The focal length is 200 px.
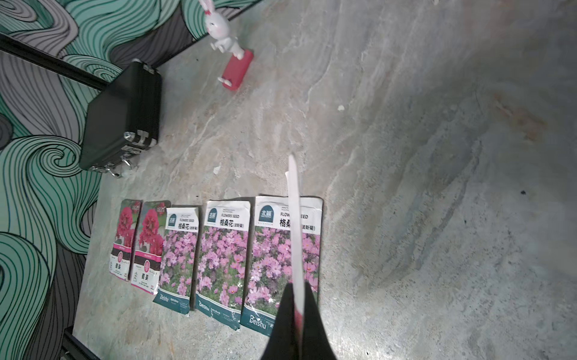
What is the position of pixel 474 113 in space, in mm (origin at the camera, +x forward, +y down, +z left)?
(208, -62, -186)

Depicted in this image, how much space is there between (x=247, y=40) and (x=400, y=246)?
0.43 metres

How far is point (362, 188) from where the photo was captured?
0.812 ft

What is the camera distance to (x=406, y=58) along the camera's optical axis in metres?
0.25

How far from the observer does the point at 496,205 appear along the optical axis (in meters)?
0.19

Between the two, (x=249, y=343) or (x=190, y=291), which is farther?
(x=190, y=291)

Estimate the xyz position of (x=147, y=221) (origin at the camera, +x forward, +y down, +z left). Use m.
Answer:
(0.464, 0.093, 0.336)

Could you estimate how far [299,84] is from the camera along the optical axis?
321mm

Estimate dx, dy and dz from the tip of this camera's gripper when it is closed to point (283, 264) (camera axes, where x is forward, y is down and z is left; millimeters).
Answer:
(185, 62, 14)

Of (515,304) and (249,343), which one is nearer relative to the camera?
(515,304)

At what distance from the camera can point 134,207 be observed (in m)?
0.50

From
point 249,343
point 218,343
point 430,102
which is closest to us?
point 430,102

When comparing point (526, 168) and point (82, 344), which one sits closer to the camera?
point (526, 168)

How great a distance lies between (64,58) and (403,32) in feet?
2.94

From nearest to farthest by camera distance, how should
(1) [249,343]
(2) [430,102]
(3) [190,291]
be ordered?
(2) [430,102]
(1) [249,343]
(3) [190,291]

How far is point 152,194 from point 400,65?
547 mm

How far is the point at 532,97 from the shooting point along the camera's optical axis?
189mm

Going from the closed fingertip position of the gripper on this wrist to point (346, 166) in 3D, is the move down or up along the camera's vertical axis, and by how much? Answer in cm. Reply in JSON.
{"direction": "up", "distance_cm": 6.5}

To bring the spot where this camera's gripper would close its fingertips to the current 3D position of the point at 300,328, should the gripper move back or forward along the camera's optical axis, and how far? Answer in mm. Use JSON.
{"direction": "back", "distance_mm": 24}

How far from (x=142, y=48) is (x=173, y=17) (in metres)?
0.16

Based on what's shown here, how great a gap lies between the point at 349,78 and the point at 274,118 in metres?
0.13

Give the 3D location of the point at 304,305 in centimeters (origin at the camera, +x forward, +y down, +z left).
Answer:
(7.8, 4.6, -0.4)

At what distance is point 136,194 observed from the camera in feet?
1.70

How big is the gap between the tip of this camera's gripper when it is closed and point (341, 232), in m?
0.17

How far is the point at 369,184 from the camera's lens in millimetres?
245

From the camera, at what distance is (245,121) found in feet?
1.20

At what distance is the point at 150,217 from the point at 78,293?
44.9cm
